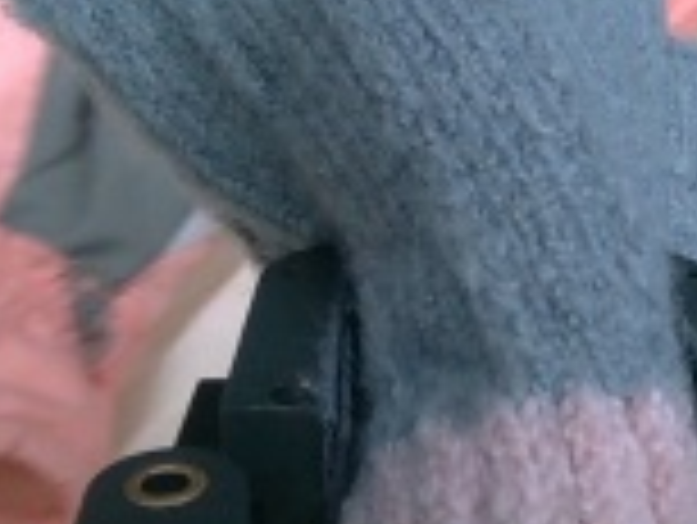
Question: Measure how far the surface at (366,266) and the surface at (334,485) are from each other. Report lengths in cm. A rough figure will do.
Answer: 2 cm

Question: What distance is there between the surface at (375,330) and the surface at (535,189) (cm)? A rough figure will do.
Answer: 2 cm

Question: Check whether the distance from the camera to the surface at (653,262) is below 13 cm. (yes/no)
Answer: Yes

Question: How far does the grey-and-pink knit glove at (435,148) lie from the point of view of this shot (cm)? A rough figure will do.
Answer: 9 cm

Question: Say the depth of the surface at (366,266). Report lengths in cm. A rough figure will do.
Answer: 9 cm

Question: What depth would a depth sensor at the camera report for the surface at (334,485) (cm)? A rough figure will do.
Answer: 8 cm

